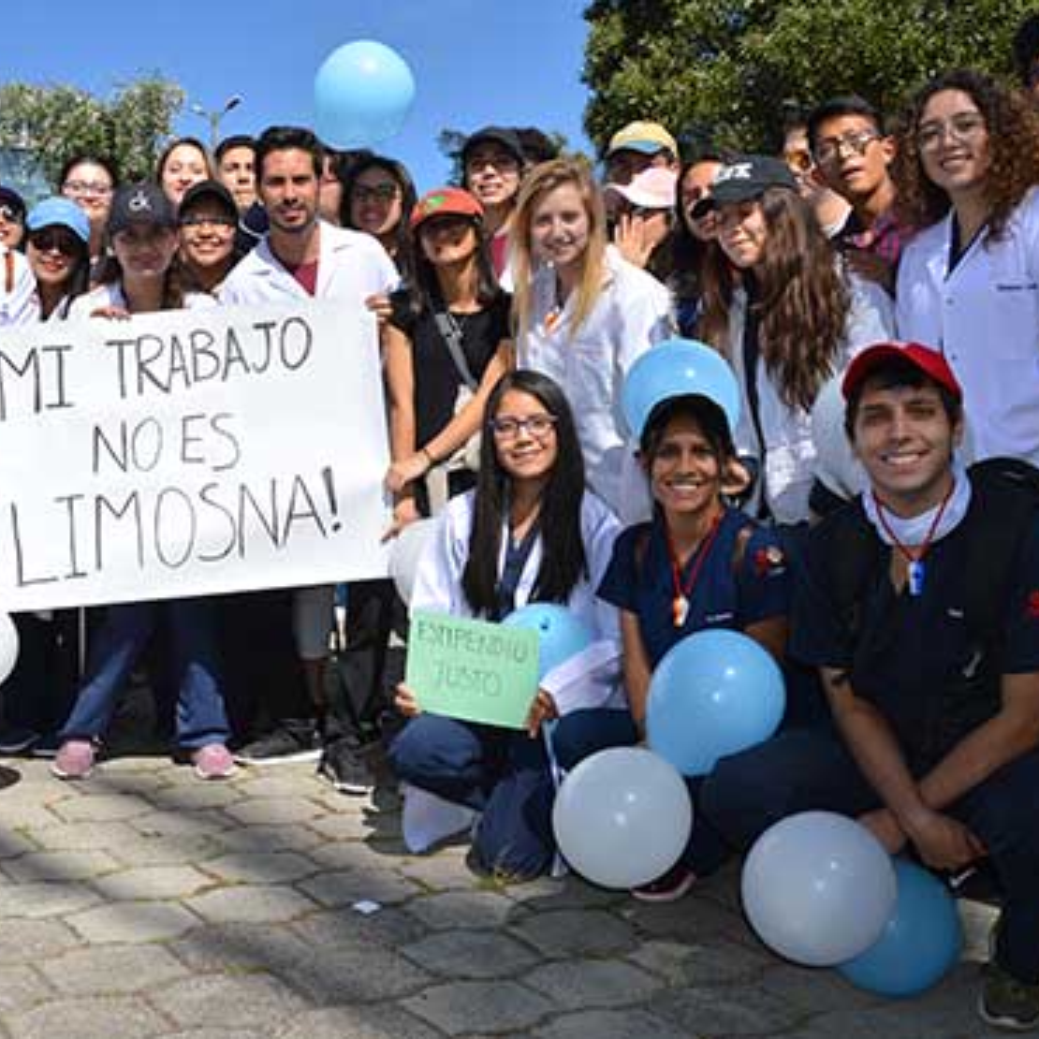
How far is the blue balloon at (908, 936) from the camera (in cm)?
365.8
